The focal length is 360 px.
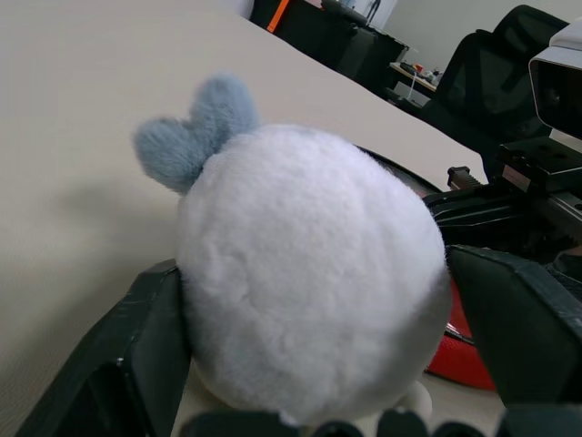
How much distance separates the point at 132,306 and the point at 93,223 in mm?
83

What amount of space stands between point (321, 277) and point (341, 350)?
0.016m

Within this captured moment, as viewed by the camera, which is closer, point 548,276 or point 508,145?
point 548,276

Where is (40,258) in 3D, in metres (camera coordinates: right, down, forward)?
(-0.082, 0.012, 0.117)

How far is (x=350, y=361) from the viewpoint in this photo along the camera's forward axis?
0.245ft

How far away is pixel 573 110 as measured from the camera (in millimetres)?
142

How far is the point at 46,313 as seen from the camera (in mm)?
104

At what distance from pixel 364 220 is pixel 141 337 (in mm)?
49

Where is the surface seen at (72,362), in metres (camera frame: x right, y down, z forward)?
(-0.036, 0.023, 0.059)

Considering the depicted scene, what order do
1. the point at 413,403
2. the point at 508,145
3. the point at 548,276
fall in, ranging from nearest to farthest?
the point at 548,276
the point at 413,403
the point at 508,145

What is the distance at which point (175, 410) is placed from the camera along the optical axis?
7.5 cm

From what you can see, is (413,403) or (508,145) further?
(508,145)

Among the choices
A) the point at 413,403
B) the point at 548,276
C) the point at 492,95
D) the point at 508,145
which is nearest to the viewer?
the point at 548,276

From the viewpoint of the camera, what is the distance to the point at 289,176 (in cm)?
7.8

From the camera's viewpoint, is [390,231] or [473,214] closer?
[390,231]

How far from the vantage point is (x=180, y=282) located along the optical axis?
82mm

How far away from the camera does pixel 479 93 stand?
1.039 metres

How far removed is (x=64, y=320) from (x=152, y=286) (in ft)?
0.169

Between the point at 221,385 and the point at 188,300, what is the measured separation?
0.020 m

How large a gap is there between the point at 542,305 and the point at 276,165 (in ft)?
0.192

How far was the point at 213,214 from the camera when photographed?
76 millimetres

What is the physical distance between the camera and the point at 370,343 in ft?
0.247

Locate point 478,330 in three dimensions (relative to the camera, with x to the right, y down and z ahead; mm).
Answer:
(46, 27, 87)
